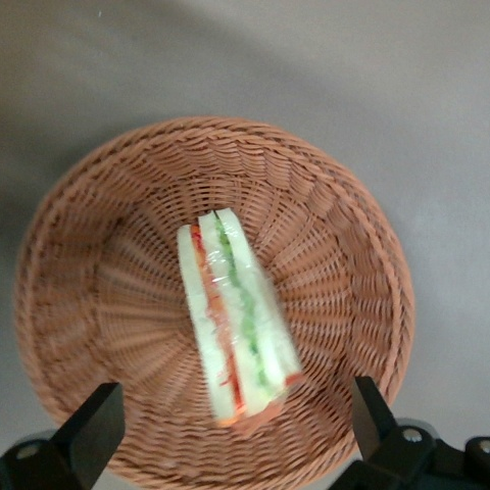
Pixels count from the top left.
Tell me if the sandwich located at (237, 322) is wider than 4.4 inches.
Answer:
no
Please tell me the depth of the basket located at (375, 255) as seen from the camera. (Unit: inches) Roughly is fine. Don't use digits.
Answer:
eleven inches
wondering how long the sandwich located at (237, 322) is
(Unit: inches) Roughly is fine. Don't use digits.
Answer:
six inches
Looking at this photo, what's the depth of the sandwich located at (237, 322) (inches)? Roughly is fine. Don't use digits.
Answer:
ten inches
